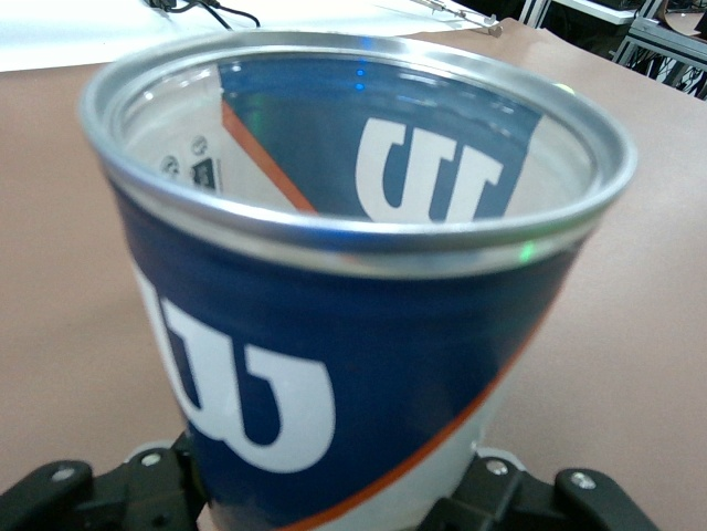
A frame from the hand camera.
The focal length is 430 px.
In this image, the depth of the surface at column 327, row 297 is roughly 0.06 m.
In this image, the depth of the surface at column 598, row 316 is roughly 0.34 m.
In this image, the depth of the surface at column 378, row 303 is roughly 0.06 m.
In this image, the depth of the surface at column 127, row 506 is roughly 0.09 m.
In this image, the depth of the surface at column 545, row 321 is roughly 0.32 m.
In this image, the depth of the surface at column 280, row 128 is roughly 0.13 m.
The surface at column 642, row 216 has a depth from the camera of 0.46 m.
